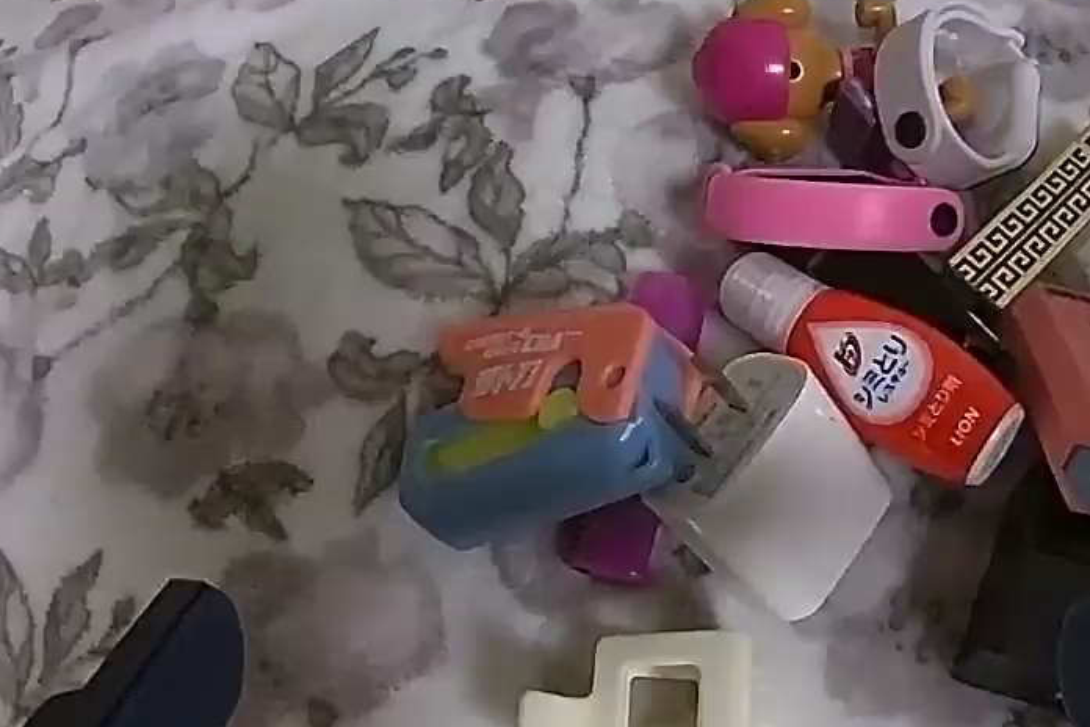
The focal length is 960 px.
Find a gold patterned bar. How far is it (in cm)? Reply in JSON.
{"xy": [1050, 215], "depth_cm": 24.6}
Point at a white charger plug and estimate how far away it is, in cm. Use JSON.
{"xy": [799, 499], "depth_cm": 19.5}
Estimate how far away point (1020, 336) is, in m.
0.220
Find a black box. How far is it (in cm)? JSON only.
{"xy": [1045, 600], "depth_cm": 18.5}
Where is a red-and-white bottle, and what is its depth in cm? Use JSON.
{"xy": [901, 389], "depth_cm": 19.7}
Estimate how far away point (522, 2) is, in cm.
31.6
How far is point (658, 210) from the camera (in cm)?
27.1
